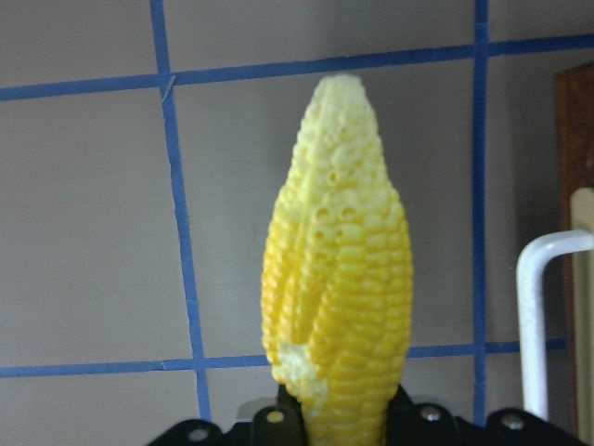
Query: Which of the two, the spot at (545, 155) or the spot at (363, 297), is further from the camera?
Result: The spot at (545, 155).
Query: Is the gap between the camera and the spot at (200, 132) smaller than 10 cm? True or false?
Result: False.
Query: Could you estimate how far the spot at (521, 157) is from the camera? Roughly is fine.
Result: 34 cm.
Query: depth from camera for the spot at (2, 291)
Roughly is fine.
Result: 38 cm.
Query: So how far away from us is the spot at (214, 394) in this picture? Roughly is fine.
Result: 39 cm.
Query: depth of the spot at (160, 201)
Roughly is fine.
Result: 36 cm.
